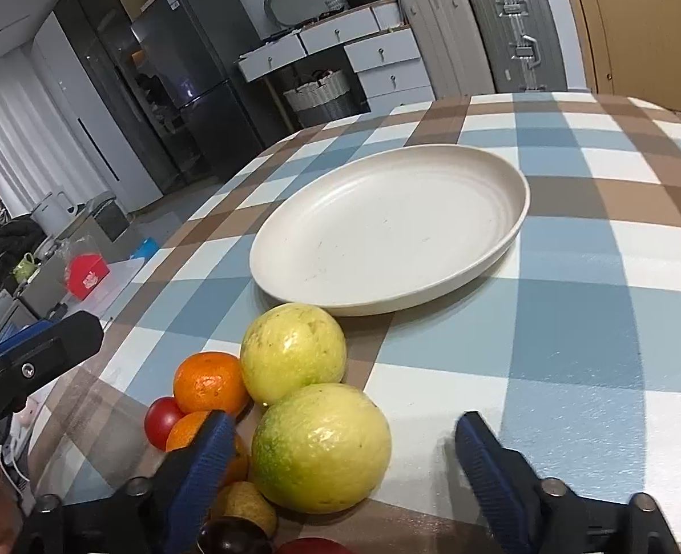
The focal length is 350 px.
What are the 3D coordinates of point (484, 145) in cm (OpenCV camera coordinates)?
(14.6, -13.9, 32.3)

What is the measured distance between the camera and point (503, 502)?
64mm

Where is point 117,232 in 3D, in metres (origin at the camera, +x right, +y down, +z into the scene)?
(-1.182, -0.281, 1.598)

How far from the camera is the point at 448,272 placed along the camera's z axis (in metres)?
0.196

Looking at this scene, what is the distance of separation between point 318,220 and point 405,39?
1547 mm

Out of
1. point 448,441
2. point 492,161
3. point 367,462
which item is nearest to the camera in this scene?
point 367,462

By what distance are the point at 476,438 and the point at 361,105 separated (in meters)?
2.021

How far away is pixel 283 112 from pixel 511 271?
6.998 ft

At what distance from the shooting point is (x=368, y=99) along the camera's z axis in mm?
1665

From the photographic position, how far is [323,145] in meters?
0.499

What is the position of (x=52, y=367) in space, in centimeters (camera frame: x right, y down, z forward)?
(-10.8, 2.9, 9.5)

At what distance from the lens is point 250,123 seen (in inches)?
77.08

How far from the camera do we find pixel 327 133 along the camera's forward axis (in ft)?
1.812

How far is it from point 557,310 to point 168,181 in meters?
3.124

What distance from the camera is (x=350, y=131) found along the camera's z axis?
520 millimetres

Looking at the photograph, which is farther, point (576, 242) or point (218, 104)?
point (218, 104)

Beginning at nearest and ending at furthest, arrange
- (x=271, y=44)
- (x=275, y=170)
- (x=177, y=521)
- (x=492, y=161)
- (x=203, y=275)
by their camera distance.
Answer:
1. (x=177, y=521)
2. (x=492, y=161)
3. (x=203, y=275)
4. (x=275, y=170)
5. (x=271, y=44)

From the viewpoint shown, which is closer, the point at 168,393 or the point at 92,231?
the point at 168,393

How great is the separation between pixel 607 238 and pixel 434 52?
5.197ft

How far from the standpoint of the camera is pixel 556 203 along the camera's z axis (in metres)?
0.215

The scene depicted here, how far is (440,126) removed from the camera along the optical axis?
407 mm

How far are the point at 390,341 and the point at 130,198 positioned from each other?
3578mm

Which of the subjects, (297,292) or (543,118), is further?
(543,118)
